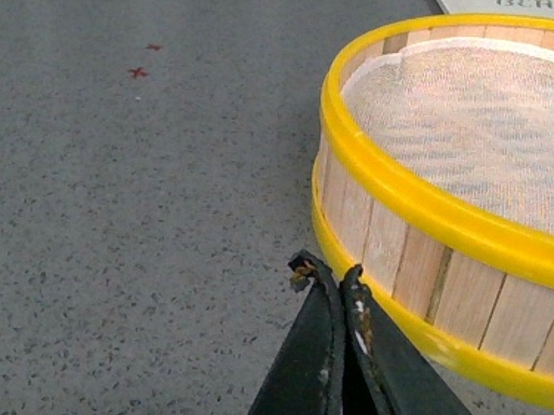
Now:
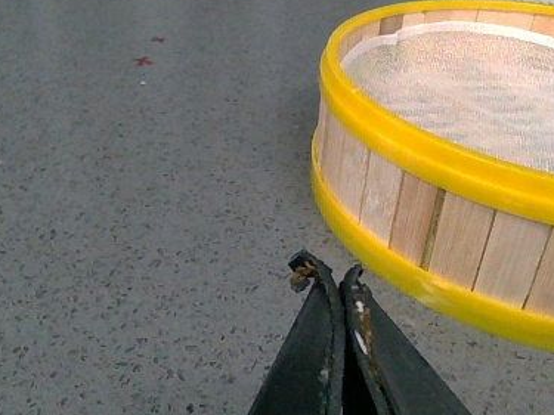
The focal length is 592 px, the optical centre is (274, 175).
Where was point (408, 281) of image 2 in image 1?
[411, 330]
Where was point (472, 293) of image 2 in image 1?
[479, 351]
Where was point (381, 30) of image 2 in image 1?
[385, 49]
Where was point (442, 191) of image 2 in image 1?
[449, 249]
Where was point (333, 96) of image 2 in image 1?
[335, 137]
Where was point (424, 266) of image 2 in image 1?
[429, 320]
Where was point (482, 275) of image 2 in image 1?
[490, 334]
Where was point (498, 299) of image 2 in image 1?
[506, 359]
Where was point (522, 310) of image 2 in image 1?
[531, 372]
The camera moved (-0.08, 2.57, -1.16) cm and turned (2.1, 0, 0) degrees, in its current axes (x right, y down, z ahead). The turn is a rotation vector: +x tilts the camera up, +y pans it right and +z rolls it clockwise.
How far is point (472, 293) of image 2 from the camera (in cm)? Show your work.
Match in image 1: (479, 351)
Lens distortion: small
Without the rotation = (479, 351) rotated by (-2.1, 0, 0) degrees = (481, 375)
Disparity in y = 375 - 293 = 82 px
Pixels from centre = 375 - 175 = 200 px
Depth = (focal length × move down - pixels from centre × move ahead) / disparity = (592 × 2.57 - 200 × (-1.16)) / 82 = (1521.44 - (-232)) / 82 = 1753.44 / 82 = 21.4 cm
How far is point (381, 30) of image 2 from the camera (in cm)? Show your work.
Match in image 1: (385, 49)
Lens distortion: small
Without the rotation = (385, 49) rotated by (-2.1, 0, 0) degrees = (384, 72)
Disparity in y = 72 - 30 = 42 px
Pixels from centre = 72 - 175 = -103 px
Depth = (focal length × move down - pixels from centre × move ahead) / disparity = (592 × 2.57 - (-103) × (-1.16)) / 42 = (1521.44 - 119.48) / 42 = 1401.96 / 42 = 33.4 cm
